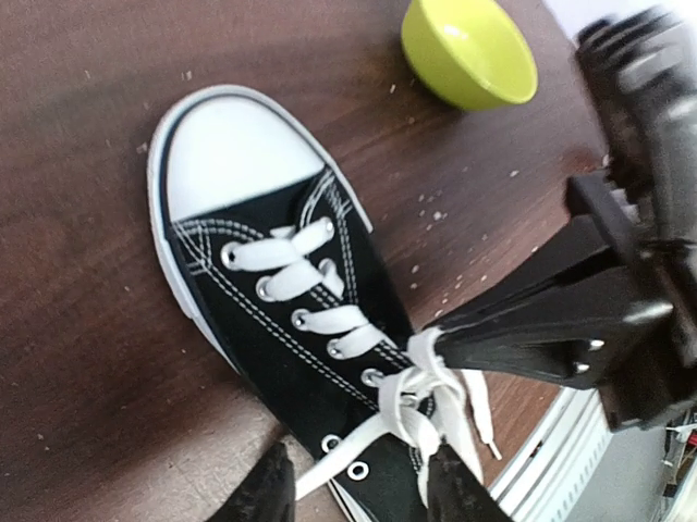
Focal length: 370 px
Q1. To slide the white toe cap at (235, 152) toward the centre of the photo, which side of it should you push on, right or left?
a. left
b. right
A1. a

Q2. If the camera image were accidentally flipped horizontally once, which side of the gripper would the white toe cap at (235, 152) be on, left or right?
a. right
b. left
A2. a

Q3. Drag the lime-green bowl at (465, 49) horizontally toward the nearest side edge of the frame. Which of its sides is at the front, left or right?
a. right
b. left
A3. a

Q4. Splitting the photo down the middle, which half would be wrong to throw away if the lime-green bowl at (465, 49) is needed, left or right?
a. right
b. left
A4. a

